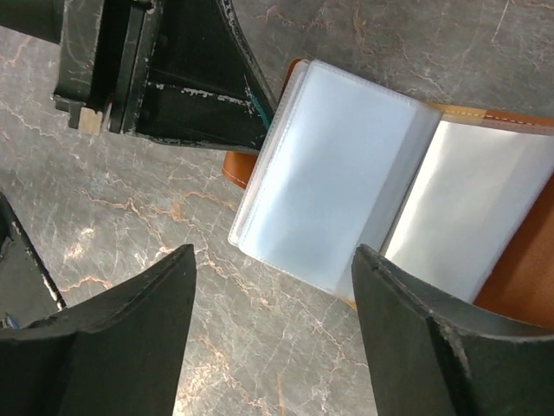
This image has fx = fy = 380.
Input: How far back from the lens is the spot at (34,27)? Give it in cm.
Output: 12.6 centimeters
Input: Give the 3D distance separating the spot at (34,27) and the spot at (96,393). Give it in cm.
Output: 12.2 centimeters
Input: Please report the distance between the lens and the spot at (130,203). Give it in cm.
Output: 27.3 centimeters
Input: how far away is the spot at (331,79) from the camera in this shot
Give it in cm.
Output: 16.2 centimeters
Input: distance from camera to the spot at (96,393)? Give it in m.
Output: 0.068 meters
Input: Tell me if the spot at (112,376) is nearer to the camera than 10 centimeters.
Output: Yes
